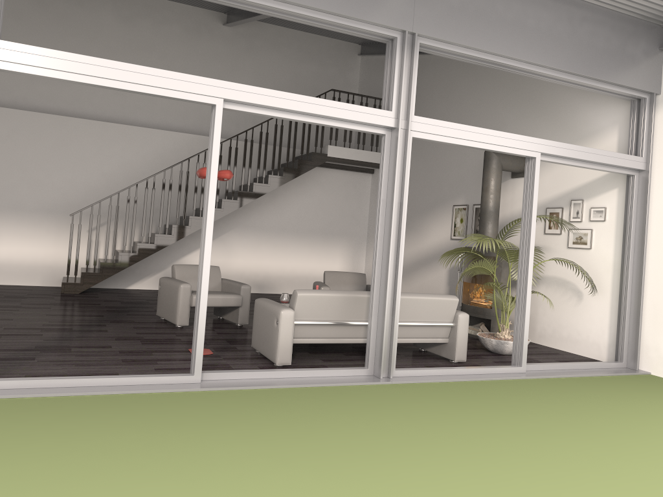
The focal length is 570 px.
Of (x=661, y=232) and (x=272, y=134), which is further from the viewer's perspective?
(x=272, y=134)

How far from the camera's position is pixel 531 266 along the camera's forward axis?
5.71 meters

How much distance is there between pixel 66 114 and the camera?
11.0 meters

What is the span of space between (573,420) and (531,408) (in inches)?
12.9

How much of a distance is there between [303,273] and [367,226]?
1789 mm

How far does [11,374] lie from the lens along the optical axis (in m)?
4.32

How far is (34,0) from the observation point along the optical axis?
35.4 feet

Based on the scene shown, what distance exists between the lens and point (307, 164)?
10.9 metres

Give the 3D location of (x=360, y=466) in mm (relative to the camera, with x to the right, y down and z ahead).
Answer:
(154, 1280, 3059)

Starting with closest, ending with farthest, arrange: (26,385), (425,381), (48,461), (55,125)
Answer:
(48,461) < (26,385) < (425,381) < (55,125)

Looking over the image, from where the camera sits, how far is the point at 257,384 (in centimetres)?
448

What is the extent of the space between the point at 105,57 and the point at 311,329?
27.7ft

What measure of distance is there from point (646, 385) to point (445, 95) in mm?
6103

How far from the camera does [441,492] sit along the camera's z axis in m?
2.81

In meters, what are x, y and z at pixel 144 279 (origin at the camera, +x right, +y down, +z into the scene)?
(-3.47, 1.00, 10.67)

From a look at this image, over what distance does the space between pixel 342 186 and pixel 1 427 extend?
31.2 ft

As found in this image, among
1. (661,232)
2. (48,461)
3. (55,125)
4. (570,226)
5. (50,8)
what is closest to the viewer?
(48,461)

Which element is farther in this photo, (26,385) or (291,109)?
(291,109)

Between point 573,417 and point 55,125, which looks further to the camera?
point 55,125

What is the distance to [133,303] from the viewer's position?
870 centimetres

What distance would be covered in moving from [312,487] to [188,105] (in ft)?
33.9

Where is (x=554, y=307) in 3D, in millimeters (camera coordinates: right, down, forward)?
(2922, 1058, 7516)

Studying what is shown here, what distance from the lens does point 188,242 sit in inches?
433
